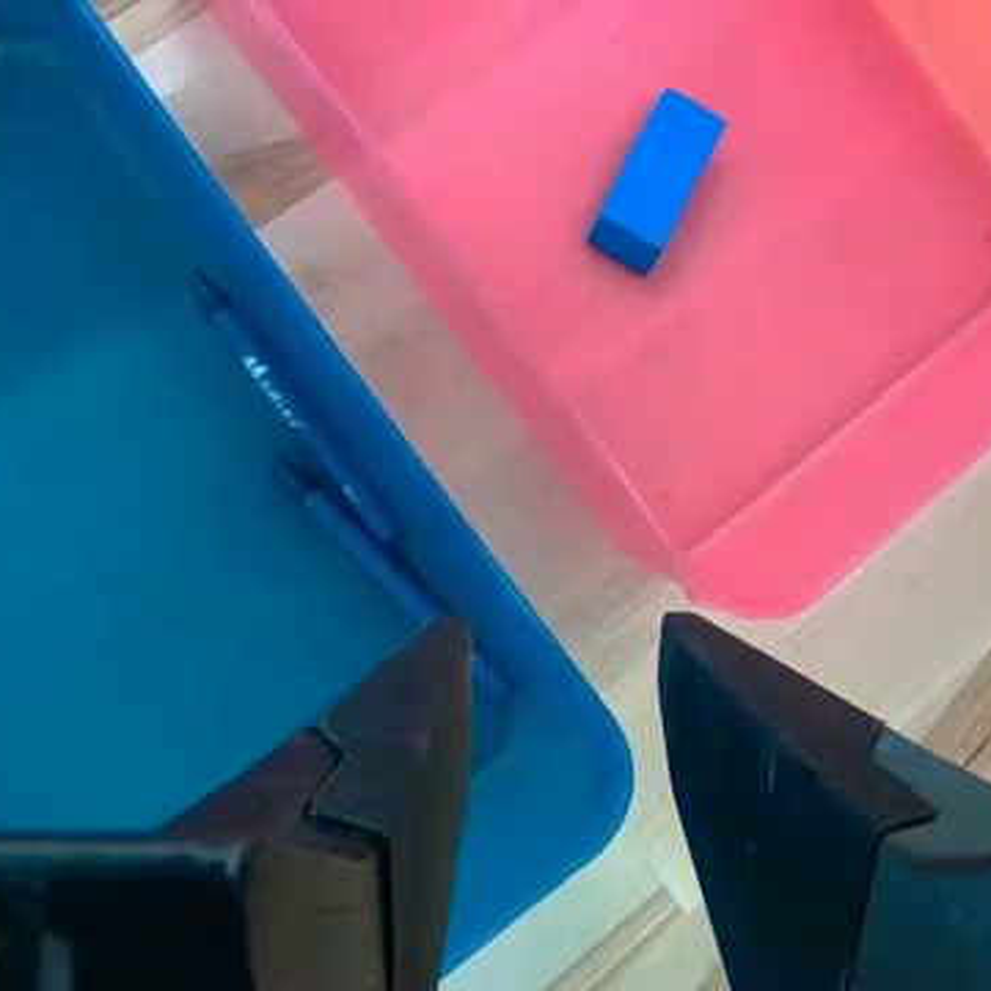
In a left-to-right scan of the image, is the pink bin seen at (934, 249) met before or after the midpoint?
Answer: after
Measuring sideways from the pink bin seen at (934, 249), which edge of the frame, left or right, could a ruler reach only in the longest distance?
Answer: left
